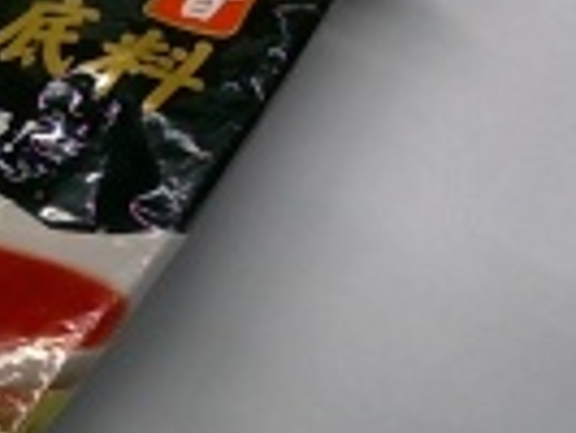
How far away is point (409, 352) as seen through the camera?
14.5cm

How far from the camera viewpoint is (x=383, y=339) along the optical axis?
0.15 meters

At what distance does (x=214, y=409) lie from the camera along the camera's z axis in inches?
5.37

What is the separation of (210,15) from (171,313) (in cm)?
4.7

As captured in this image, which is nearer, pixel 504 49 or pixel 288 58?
pixel 288 58

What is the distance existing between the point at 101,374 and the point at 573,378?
2.77 inches

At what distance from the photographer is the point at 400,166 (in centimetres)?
16.6

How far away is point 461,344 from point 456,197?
29 millimetres

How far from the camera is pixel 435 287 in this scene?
152 millimetres

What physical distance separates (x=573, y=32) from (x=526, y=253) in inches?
2.28

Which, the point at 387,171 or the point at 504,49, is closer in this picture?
the point at 387,171

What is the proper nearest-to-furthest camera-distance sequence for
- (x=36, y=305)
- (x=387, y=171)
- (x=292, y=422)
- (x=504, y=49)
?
1. (x=36, y=305)
2. (x=292, y=422)
3. (x=387, y=171)
4. (x=504, y=49)

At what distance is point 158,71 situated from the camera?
5.47 inches

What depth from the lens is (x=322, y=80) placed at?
17.7 centimetres

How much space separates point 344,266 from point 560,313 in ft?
0.11

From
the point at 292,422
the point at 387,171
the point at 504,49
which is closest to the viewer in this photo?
the point at 292,422

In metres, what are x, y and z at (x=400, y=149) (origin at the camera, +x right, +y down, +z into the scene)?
(0.020, -0.012, 0.168)

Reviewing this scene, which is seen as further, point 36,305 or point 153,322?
point 153,322

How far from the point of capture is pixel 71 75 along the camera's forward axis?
137mm

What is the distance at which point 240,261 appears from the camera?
151 mm

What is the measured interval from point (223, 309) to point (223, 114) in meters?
0.03

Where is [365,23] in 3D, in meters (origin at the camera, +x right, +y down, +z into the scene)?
(0.015, -0.039, 0.187)

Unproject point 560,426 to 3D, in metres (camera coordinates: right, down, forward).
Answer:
(0.040, 0.030, 0.140)
